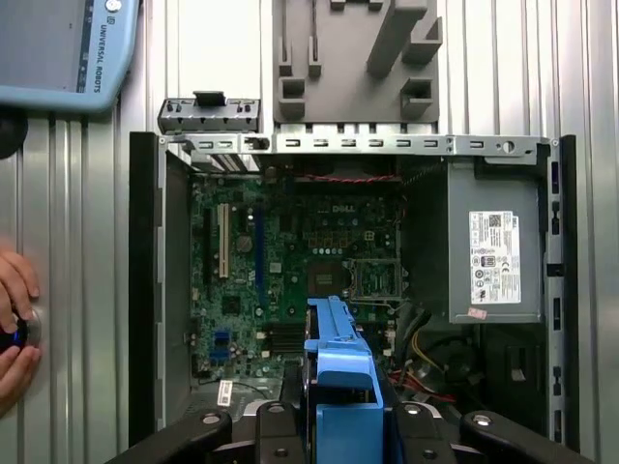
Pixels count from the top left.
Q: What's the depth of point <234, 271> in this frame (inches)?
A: roughly 17.8 inches
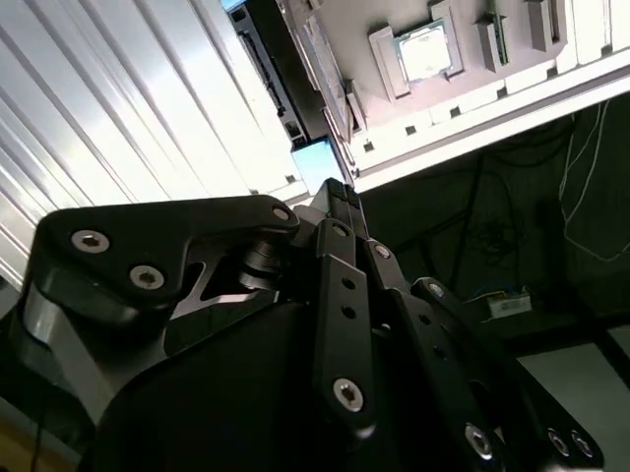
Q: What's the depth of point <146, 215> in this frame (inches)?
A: roughly 3.3 inches
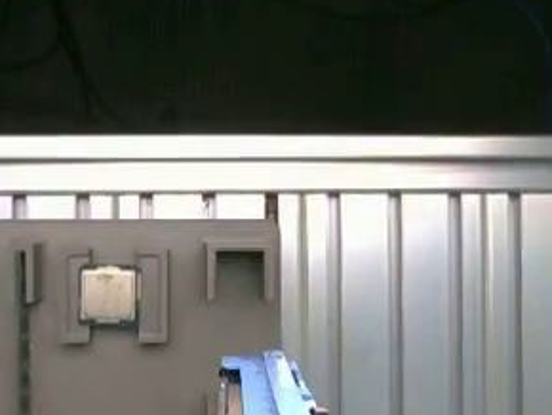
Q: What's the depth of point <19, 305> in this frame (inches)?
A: roughly 17.2 inches
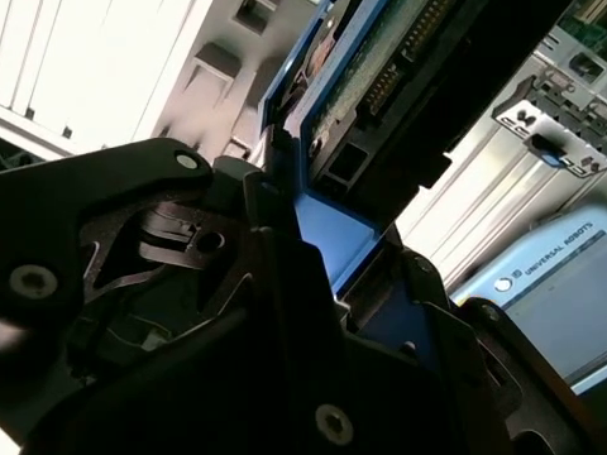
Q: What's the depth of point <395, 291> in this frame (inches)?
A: roughly 4.9 inches
